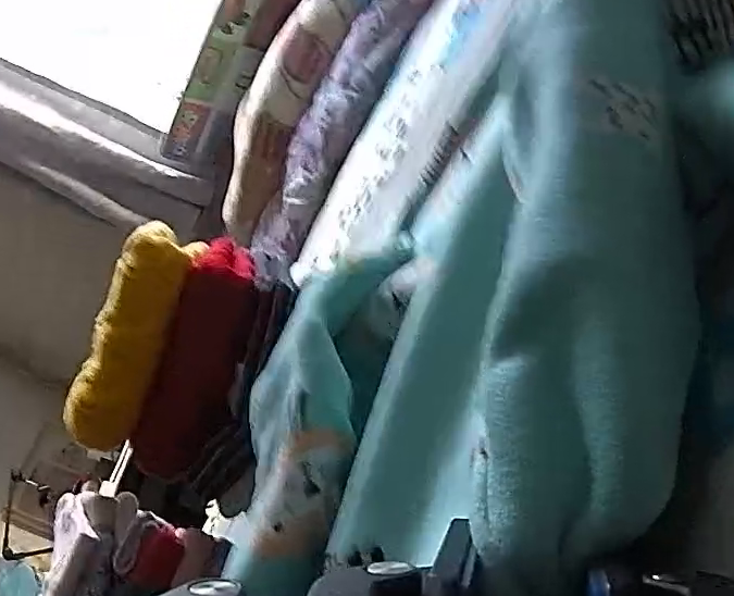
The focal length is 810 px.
camera to pixel [562, 267] longer than camera to pixel [38, 426]? Write 1 for yes and 0 for no.
0

What depth does the camera see pixel [347, 210] at?
Approx. 1012 millimetres.

Please verify whether the lens is less than 200 millimetres from pixel [585, 213]. Write 1 for yes and 0 for no.
1

nearer the camera? pixel [462, 4] or pixel [585, 158]
Pixel [585, 158].

From the viewpoint of this shot, is pixel [266, 226] under 3000 millimetres away? Write 1 for yes and 0 for no.
1

how far apart pixel [347, 210] and pixel [585, 158]
Approx. 888 millimetres.

